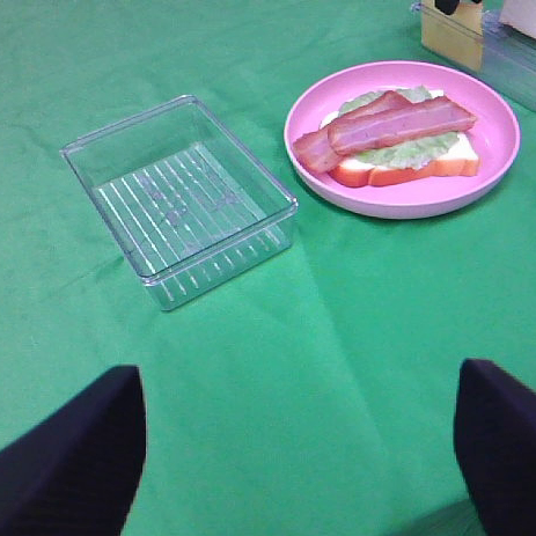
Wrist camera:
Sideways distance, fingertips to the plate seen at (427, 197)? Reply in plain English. I need to move sideways to line up with the plate seen at (427, 197), and the move is 119 millimetres right.
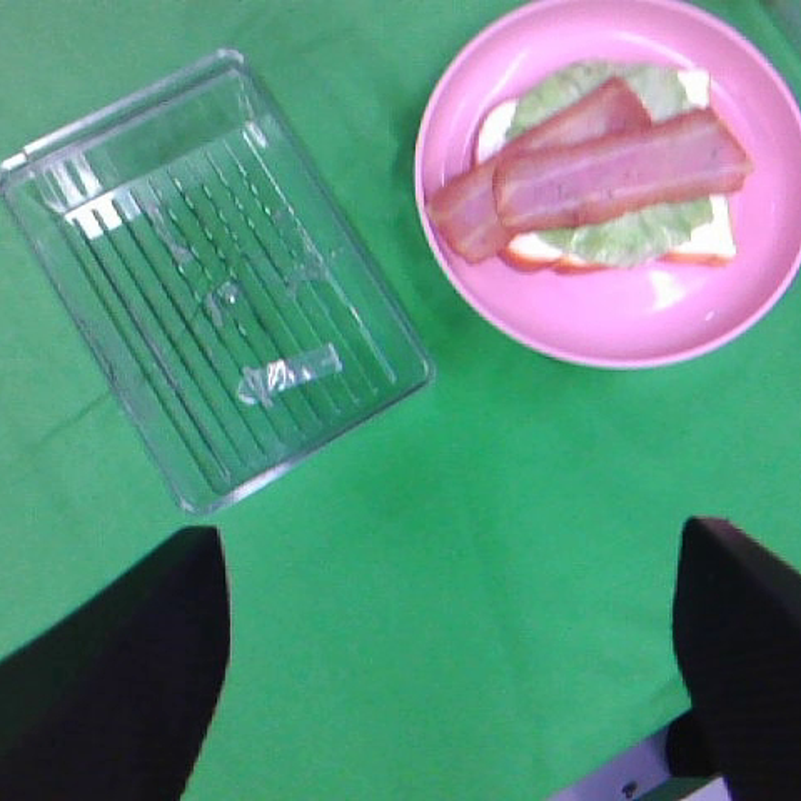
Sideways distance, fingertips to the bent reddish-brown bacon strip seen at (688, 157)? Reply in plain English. I need to move sideways to line up with the bent reddish-brown bacon strip seen at (688, 157), and the move is 130 millimetres right.
